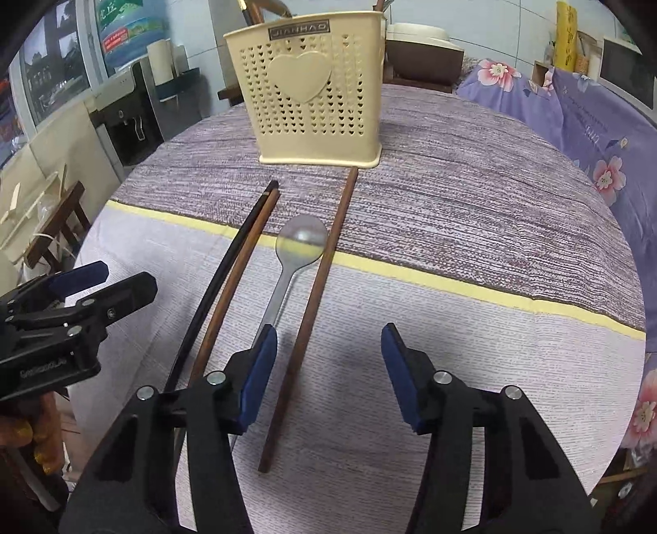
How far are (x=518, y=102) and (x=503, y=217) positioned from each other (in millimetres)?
617

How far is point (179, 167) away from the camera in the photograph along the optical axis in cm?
29.0

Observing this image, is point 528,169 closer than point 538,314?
No

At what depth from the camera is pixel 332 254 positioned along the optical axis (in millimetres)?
168

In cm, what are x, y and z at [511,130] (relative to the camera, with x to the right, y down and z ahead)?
(31.7, -23.5, 30.6)

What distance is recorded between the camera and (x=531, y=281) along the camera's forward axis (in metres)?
0.140

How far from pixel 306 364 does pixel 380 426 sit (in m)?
0.050

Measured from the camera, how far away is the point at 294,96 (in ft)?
0.614

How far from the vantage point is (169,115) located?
664 millimetres

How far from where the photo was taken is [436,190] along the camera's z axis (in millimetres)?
207

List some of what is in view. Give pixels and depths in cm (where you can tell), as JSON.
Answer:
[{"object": "silver spoon", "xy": [302, 242], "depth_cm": 17.4}, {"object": "round table", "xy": [472, 229], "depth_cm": 17.5}, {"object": "cream utensil holder", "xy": [313, 88], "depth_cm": 17.8}, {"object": "purple flower cloth", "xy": [595, 136]}, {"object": "brown chopstick", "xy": [324, 263], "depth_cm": 16.2}, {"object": "black chopstick", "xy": [220, 272], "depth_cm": 16.4}]

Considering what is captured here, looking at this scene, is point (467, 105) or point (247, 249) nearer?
point (247, 249)

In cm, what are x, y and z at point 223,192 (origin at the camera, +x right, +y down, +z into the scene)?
(-10.6, -7.3, 23.1)

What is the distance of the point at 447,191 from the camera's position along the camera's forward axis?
0.674 ft

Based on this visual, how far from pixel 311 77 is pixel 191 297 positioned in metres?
0.197

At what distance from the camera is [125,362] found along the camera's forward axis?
12.6 centimetres

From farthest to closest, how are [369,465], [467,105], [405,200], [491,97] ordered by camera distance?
[491,97] > [467,105] > [405,200] > [369,465]

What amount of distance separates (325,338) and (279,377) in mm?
33
